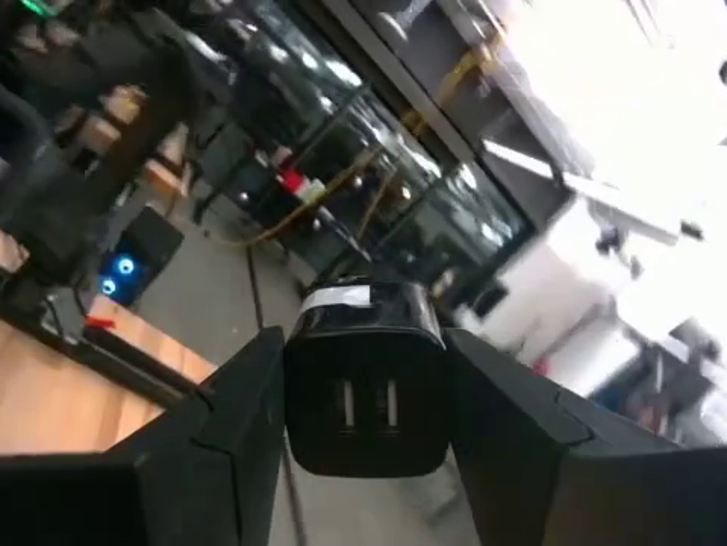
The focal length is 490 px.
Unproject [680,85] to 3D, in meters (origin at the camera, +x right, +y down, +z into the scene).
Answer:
(1.850, -1.096, 3.004)

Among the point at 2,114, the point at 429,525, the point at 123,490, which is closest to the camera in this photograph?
the point at 123,490

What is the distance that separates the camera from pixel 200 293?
325.0 centimetres

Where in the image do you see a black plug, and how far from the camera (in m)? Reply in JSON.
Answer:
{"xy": [364, 378], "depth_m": 0.096}

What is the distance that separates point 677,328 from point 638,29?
7.600 feet

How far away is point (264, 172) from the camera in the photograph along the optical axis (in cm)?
448.4

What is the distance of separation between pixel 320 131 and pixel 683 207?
2854 millimetres

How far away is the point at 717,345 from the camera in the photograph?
393.7 cm

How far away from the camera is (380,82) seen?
4390mm

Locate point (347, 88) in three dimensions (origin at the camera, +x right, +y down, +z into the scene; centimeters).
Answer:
(-14.8, -163.6, 436.6)

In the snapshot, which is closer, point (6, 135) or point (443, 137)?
point (6, 135)

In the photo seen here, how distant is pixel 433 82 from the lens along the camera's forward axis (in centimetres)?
444.0

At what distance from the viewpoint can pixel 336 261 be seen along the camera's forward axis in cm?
491.3

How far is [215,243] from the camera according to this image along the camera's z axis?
4161 mm

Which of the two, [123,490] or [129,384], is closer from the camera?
[123,490]

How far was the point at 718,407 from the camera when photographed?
384.8 centimetres

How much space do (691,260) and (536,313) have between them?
47.66 inches
